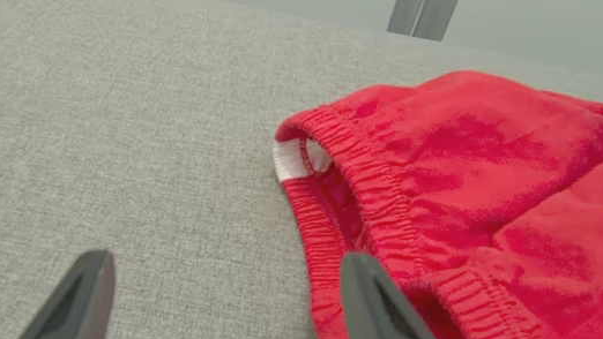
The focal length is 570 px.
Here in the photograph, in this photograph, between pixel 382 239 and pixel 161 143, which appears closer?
pixel 382 239

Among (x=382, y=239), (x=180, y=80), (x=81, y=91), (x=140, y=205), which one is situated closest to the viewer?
(x=382, y=239)

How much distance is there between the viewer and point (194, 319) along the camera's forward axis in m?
0.188

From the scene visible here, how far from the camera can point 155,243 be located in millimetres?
210

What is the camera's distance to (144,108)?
0.281 meters

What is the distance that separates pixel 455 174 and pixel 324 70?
147mm

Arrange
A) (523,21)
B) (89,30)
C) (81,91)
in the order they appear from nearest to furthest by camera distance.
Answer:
1. (81,91)
2. (89,30)
3. (523,21)

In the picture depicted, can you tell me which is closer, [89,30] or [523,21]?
[89,30]

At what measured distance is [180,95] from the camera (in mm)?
297

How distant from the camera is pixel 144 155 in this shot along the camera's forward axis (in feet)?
0.822

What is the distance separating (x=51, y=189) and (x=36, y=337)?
16.1 centimetres

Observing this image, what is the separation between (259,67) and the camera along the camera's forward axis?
1.116ft

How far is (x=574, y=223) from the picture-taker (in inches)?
7.96

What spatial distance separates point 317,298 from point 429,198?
0.057 metres

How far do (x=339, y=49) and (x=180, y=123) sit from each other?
15.2 centimetres

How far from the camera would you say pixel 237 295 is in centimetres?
20.0

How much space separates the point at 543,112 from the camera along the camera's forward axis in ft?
0.839

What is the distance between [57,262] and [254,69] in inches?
7.09

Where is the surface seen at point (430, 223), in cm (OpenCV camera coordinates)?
(4.6, 2.0, 21.2)

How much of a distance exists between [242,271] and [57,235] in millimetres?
72

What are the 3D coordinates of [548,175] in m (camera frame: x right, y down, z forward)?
(0.095, 0.003, 0.238)

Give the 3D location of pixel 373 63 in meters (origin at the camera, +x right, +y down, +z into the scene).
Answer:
(0.044, -0.066, 0.379)

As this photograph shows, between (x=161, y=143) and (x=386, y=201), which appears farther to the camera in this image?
(x=161, y=143)
